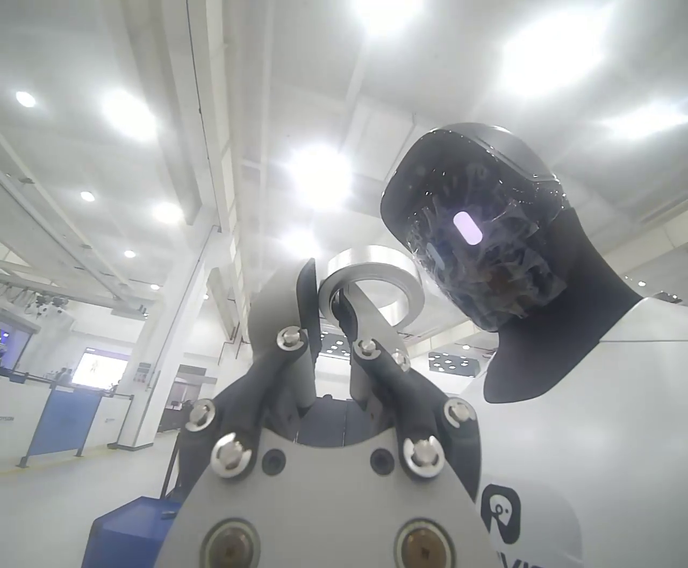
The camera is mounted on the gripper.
Out of point (94,382) and point (554,36), the one further from the camera is point (94,382).
The distance from the camera to point (600,214) is 4.95 metres.
The camera is separated from point (376,148) by 4.89 metres.
Measured from the camera, point (365,163) is 5.21 metres away.
The direct distance between point (554,36) and point (384,166) works out to 3.04 metres.
